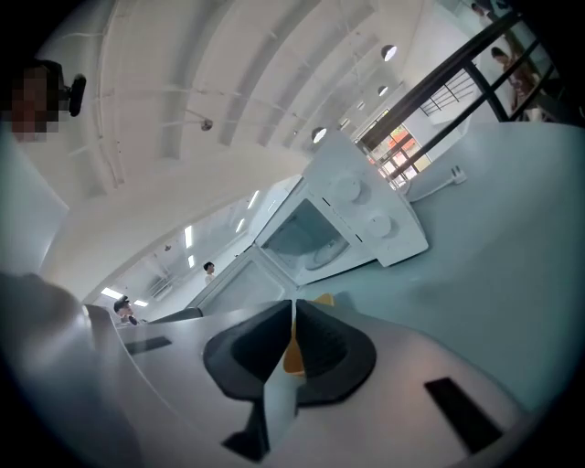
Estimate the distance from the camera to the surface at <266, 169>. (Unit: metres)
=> 3.94 meters.
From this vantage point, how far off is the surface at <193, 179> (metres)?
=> 2.29 meters.
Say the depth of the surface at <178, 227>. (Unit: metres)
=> 1.79 meters.
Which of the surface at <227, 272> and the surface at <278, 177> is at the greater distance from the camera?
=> The surface at <278, 177>.
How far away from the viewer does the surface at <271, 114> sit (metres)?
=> 3.47 meters.
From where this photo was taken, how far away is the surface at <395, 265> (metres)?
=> 0.24 meters.
